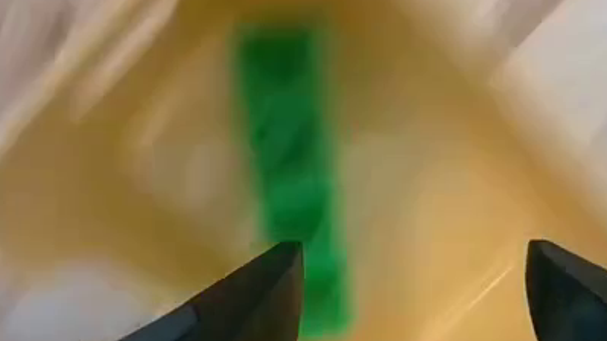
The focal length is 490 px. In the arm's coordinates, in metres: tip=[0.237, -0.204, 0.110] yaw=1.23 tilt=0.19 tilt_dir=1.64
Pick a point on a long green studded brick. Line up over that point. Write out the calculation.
Long green studded brick: at (291, 168)
Where the gripper would land: (350, 148)
Error right in the image ≈ -0.028 m
Error up in the image ≈ -0.002 m
Image right, in the arm's axes = (cos(yaw), sin(yaw)) = (cos(1.23), sin(1.23)) = (0.334, 0.942)
Image up, in the arm's axes = (-sin(yaw), cos(yaw)) = (-0.942, 0.334)
Move = error right · image right + error up · image up = -0.028 · (0.334, 0.942) + (-0.002) · (-0.942, 0.334) = (-0.007, -0.027) m
New position = tip + move = (0.237, -0.204) + (-0.007, -0.027) = (0.230, -0.231) m
Distance to move = √((-0.007)² + (-0.027)²) = 0.028 m
Lined up before moving (within 0.02 m)? 0.028 ≥ 0.02, so no
